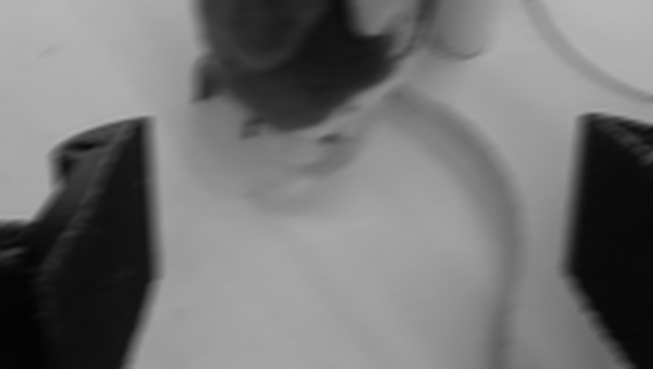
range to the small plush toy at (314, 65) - 182 millimetres.
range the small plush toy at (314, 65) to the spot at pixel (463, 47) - 87 millimetres.
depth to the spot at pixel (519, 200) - 241 millimetres.
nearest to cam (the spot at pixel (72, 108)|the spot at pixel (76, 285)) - The spot at pixel (76, 285).
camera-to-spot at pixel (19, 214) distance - 259 millimetres.
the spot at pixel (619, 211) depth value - 98 millimetres.
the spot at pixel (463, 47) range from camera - 252 millimetres.
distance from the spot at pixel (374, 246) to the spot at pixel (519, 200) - 47 millimetres.
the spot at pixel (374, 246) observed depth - 251 millimetres.
